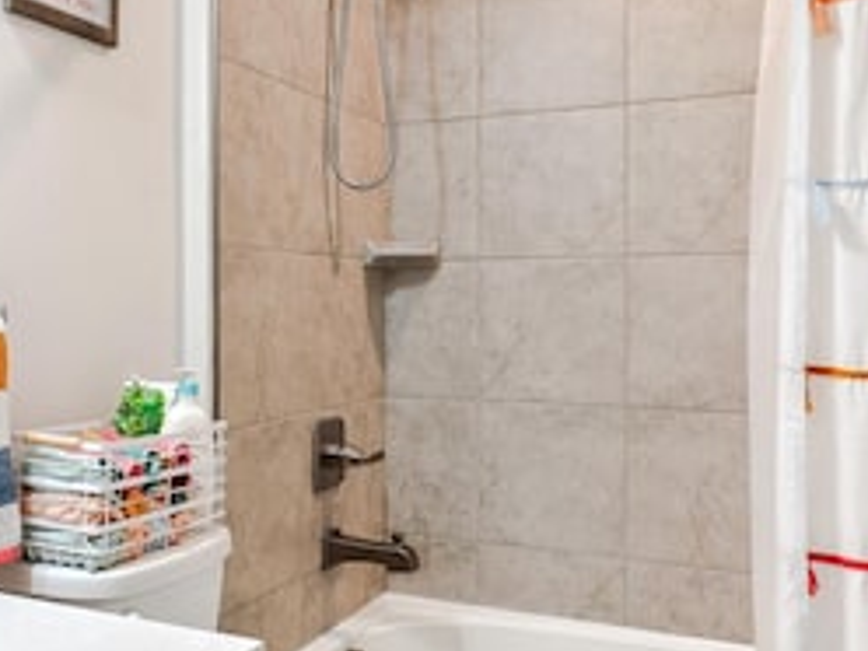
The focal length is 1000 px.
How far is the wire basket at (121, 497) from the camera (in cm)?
132.2
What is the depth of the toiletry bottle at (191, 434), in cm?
146.0
